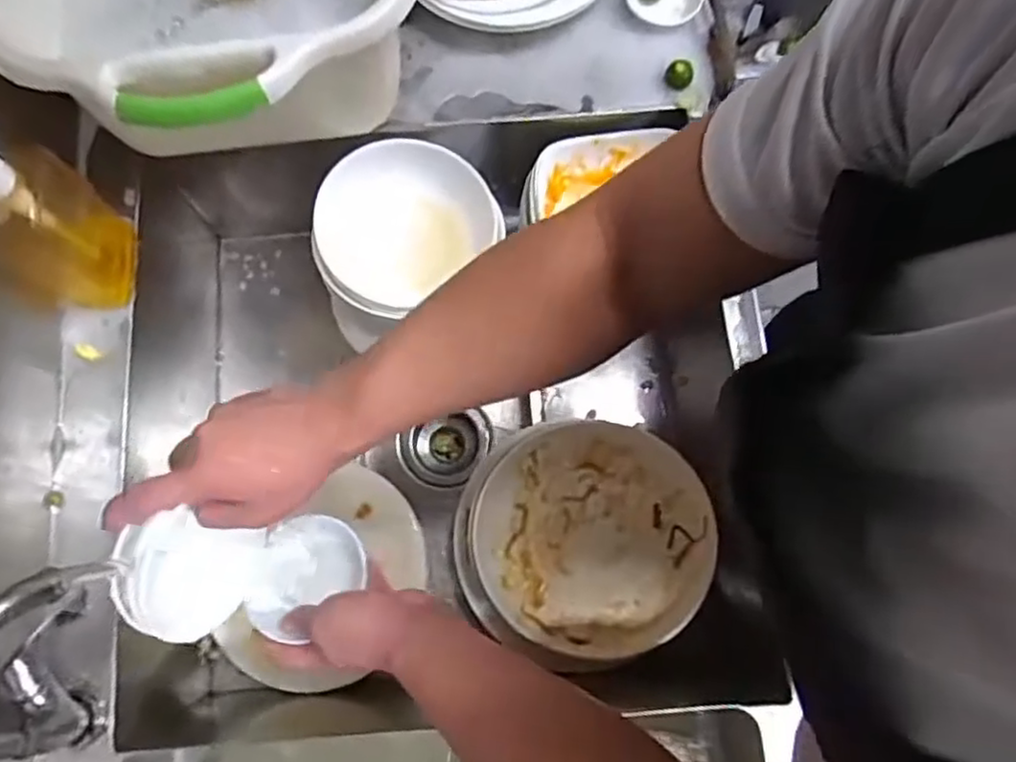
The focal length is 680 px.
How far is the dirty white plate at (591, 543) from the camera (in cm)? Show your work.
Opposite edges: (465, 540), (718, 540)
Physical size: about 25.2 cm
Apparent size = 718 - 465 = 253 px
Distance = focal length * physical size / apparent size = 680 * 25.2 / 253 = 67.7 cm
